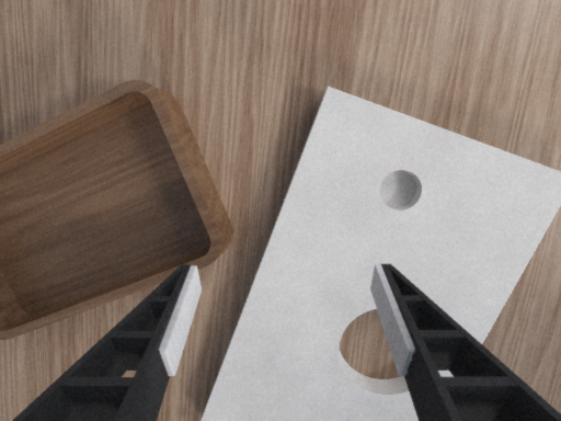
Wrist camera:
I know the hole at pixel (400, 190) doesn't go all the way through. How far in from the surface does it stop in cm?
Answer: 0.7
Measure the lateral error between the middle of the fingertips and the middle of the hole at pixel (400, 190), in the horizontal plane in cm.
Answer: 5.5
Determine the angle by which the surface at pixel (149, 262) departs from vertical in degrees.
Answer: 90
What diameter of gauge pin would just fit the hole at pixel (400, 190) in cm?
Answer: 1.8
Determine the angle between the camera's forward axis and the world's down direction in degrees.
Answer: 11
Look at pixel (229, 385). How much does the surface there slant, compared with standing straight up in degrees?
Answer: 90
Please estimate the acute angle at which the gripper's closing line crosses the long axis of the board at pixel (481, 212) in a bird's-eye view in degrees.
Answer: 69
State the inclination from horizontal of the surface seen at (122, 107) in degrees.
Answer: 89
